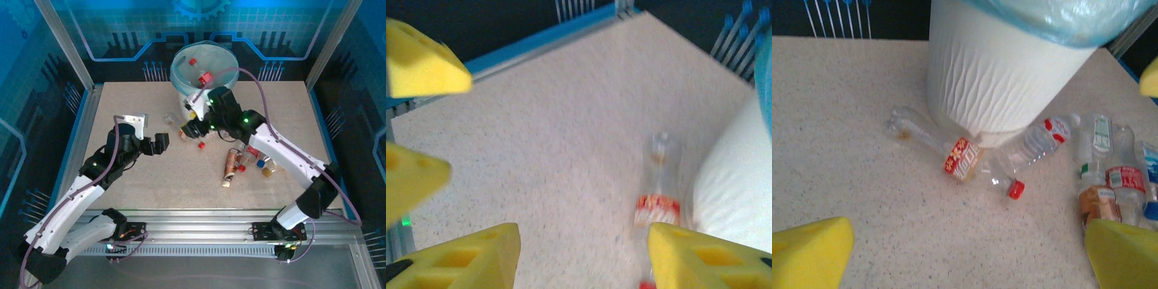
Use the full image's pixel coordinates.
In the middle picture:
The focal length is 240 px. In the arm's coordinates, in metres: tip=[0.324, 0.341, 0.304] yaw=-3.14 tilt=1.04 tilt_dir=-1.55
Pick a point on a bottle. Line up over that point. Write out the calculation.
Bottle: at (658, 208)
Going straight down, the gripper lands at: (588, 281)
Gap right in the picture: about 0.098 m
Gap up in the picture: about 0.084 m
Picture right, in the arm's axes = (cos(yaw), sin(yaw)) = (cos(-3.14), sin(-3.14)) = (-1.000, -0.002)
Picture up, in the arm's axes = (-sin(yaw), cos(yaw)) = (0.002, -1.000)
Move = gap right * picture right + gap up * picture up = 0.098 * (-1.000, -0.002) + 0.084 * (0.002, -1.000) = (-0.098, -0.084) m
New position = tip + move = (0.324, 0.341) + (-0.098, -0.084) = (0.226, 0.257) m
Length of the move = sqrt((-0.098)^2 + (-0.084)^2) = 0.129 m
Lined up before moving (within 0.02 m)? 0.129 >= 0.02, so no
